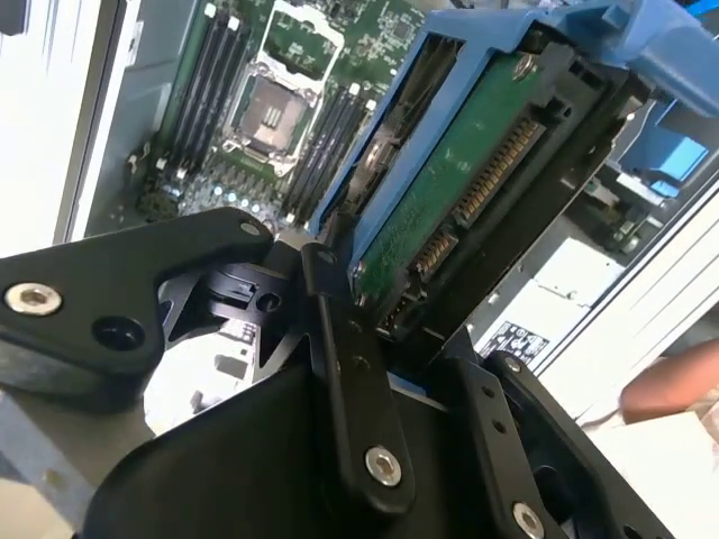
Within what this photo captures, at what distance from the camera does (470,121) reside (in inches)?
3.88

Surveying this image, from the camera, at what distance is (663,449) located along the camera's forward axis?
81.4 centimetres

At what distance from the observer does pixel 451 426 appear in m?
0.09

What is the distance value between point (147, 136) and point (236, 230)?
37.9 cm

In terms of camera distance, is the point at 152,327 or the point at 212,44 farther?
the point at 212,44

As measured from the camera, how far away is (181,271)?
0.08 meters

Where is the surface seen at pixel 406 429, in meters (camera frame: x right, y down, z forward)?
(0.009, 0.029, 0.083)

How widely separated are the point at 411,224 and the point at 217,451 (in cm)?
6.7

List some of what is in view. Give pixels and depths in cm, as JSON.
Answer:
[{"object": "disk", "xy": [451, 202], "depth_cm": 9.5}]

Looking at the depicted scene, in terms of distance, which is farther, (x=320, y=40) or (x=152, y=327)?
(x=320, y=40)

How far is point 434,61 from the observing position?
0.433 feet

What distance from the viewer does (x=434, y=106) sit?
11.4cm

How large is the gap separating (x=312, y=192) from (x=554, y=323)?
26.5 cm

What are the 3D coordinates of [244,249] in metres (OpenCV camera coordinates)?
(-0.026, -0.005, 0.097)

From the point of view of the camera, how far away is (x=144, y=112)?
38.3 centimetres

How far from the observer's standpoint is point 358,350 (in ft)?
0.28

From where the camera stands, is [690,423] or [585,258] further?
[690,423]

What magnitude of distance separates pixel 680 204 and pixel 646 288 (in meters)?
0.07
